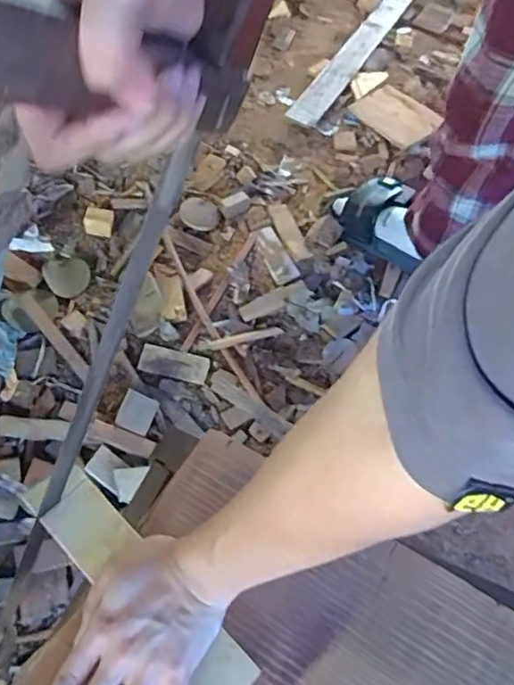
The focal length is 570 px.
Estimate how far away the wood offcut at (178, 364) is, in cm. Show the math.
Edge pixels: (139, 356), (208, 372)
Real size ≈ 12.8 cm
Apparent size = √((208 − 139)² + (372 − 356)²) = 71 px
Distance from the camera = focal length × real size ÷ apparent size = 570 × 12.8 ÷ 71 = 102.8 cm
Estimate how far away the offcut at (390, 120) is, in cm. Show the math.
Edge pixels: (366, 95), (425, 138)
Real size ≈ 17.6 cm
Apparent size = √((425 − 366)² + (138 − 95)²) = 73 px
Distance from the camera = focal length × real size ÷ apparent size = 570 × 17.6 ÷ 73 = 137.4 cm
